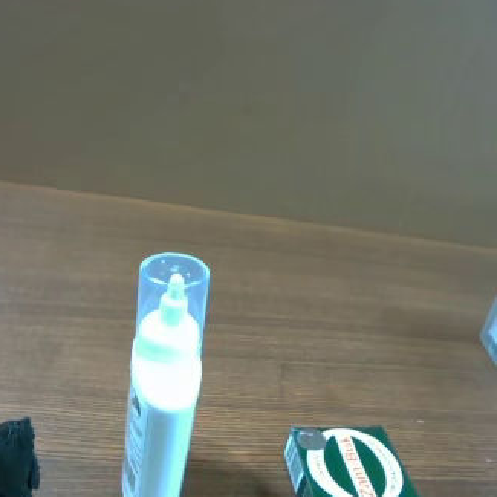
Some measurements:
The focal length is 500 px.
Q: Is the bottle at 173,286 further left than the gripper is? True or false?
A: true
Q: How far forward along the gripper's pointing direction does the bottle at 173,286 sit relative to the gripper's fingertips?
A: 10.1 cm
